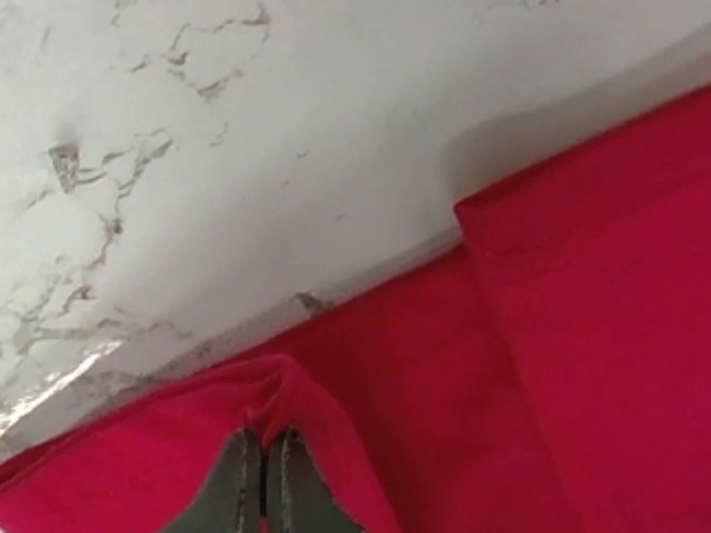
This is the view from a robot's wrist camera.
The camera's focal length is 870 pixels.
Input: Kindly provide the distance between the surface at x=668, y=454 and the surface at x=40, y=7. Roughly is fine.
Output: 17 centimetres
Input: Which would the camera see as farther away: the surface at x=397, y=419 or the surface at x=40, y=7?
Output: the surface at x=397, y=419
Input: What is the depth value of the surface at x=602, y=84? Roughly is fine.
Output: 19 centimetres
